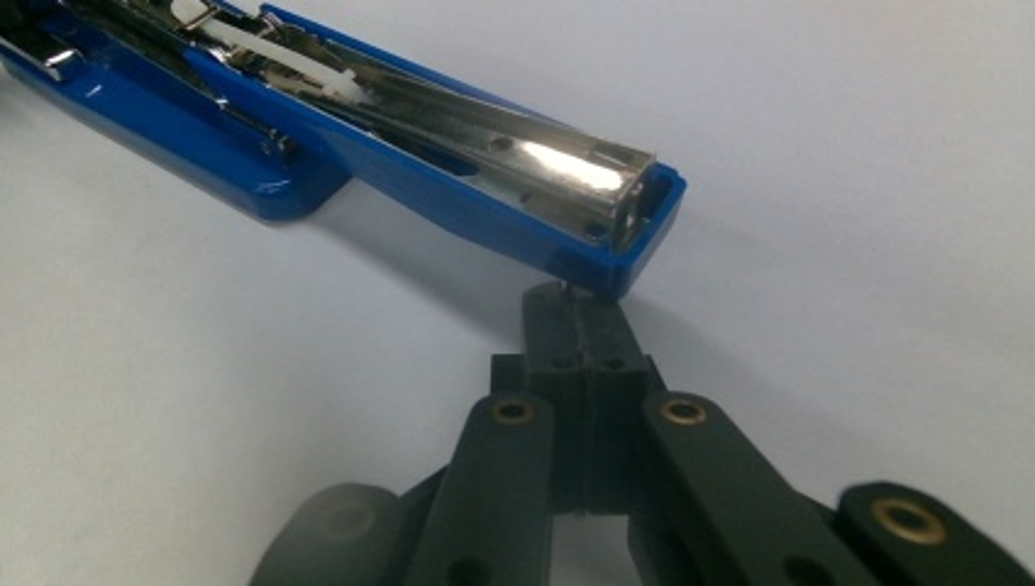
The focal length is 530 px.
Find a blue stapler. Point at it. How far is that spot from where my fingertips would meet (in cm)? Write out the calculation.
Where the fingertips would meet: pixel (558, 323), depth ~ 11.2 cm
Blue stapler: pixel (274, 108), depth ~ 11.4 cm
Forward = object depth - fingertip depth = 11.4 - 11.2 = 0.2 cm
Right of the fingertips ~ -6.1 cm
Down from the fingertips ~ -4.6 cm
Total distance = sqrt(forward**2 + right**2 + down**2) = sqrt(0.2**2 + (-6.1)**2 + (-4.6)**2) = 7.6 cm
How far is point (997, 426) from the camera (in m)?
0.104
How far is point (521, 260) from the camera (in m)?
0.099
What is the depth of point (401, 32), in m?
0.176
